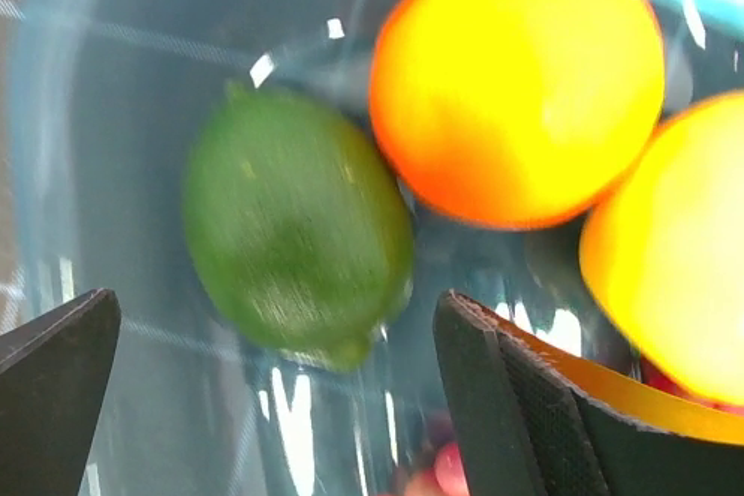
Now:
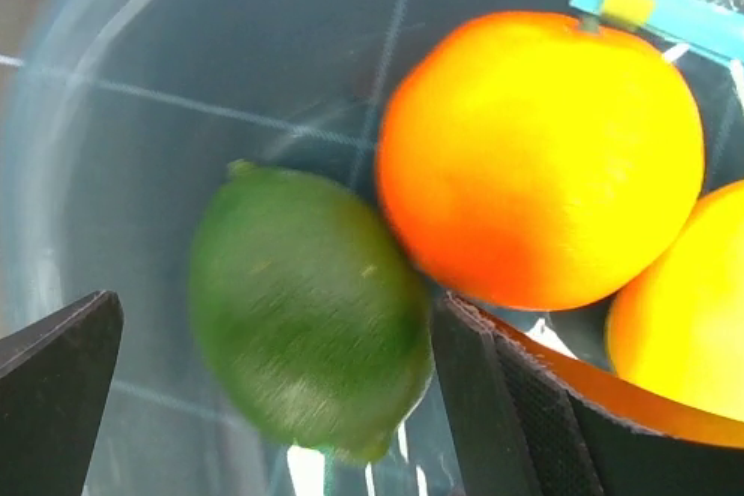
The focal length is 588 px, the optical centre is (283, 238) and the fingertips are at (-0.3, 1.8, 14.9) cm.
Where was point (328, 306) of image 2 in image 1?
[318, 228]
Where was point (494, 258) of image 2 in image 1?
[477, 178]
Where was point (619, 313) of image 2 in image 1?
[591, 230]
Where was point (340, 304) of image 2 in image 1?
[329, 226]
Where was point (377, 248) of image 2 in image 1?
[366, 170]
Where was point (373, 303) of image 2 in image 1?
[361, 223]
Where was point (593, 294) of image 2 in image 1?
[568, 211]
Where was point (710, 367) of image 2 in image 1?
[675, 282]
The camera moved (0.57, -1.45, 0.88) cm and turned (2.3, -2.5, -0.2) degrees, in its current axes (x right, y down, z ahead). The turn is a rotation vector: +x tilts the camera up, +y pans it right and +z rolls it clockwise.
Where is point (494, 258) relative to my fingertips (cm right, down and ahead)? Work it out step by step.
In image 1: (477, 178)
Lens distortion: small
Without the rotation = (477, 178) rotated by (-2.3, 2.5, 0.2) degrees = (505, 202)
Parallax in y = 202 - 258 = -56 px
Pixels from centre = 202 - 238 = -36 px
Depth = (focal length * move down - pixels from centre * move ahead) / parallax = (588 * (-1.45) - (-36) * 0.88) / (-56) = (-852.6 - (-31.68)) / (-56) = -820.92 / (-56) = 14.7 cm
Right of the camera = (x - centre x) * depth / focal length = (494 - 283) * 14.7 / 588 = 5.3 cm
Down from the camera = (y - centre y) * depth / focal length = (258 - 238) * 14.7 / 588 = 0.5 cm
From the fingertips = (right, down, depth) - fingertips = (5.3, 0.5, 14.7) - (-0.3, 1.8, 14.9) = (5.6, -1.3, -0.2) cm
Between the fingers? no
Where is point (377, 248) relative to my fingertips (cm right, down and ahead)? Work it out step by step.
In image 1: (366, 170)
Lens distortion: small
Without the rotation = (366, 170) rotated by (-2.3, 2.5, 0.2) degrees = (392, 194)
Parallax in y = 194 - 248 = -54 px
Pixels from centre = 194 - 238 = -44 px
Depth = (focal length * move down - pixels from centre * move ahead) / parallax = (588 * (-1.45) - (-44) * 0.88) / (-54) = (-852.6 - (-38.72)) / (-54) = -813.88 / (-54) = 15.1 cm
Right of the camera = (x - centre x) * depth / focal length = (377 - 283) * 15.1 / 588 = 2.4 cm
Down from the camera = (y - centre y) * depth / focal length = (248 - 238) * 15.1 / 588 = 0.3 cm
From the fingertips = (right, down, depth) - fingertips = (2.4, 0.3, 15.1) - (-0.3, 1.8, 14.9) = (2.7, -1.5, 0.2) cm
Between the fingers? maybe
